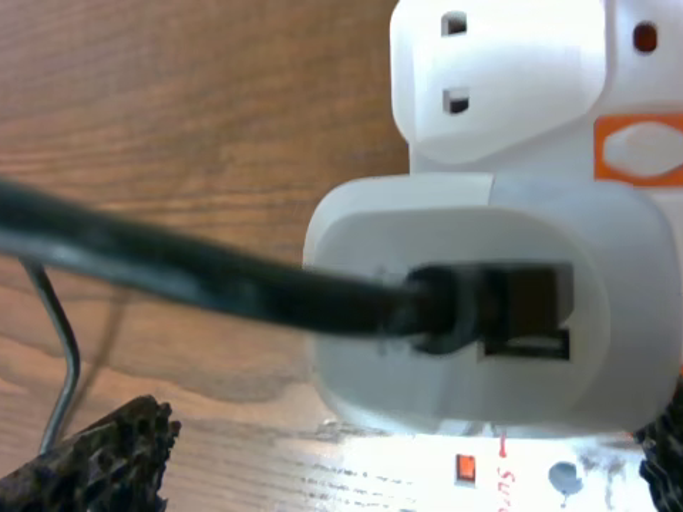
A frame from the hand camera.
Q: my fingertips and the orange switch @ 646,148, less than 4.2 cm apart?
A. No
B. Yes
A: A.
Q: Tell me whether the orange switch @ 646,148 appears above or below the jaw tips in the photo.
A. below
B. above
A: B.
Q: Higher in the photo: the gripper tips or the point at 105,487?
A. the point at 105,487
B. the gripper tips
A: B.
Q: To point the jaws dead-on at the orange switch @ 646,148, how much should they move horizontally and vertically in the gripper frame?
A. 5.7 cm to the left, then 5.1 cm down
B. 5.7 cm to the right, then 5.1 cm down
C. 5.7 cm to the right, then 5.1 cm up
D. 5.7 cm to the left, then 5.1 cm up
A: C.
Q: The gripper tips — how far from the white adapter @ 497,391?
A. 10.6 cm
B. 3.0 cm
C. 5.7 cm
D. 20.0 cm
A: B.
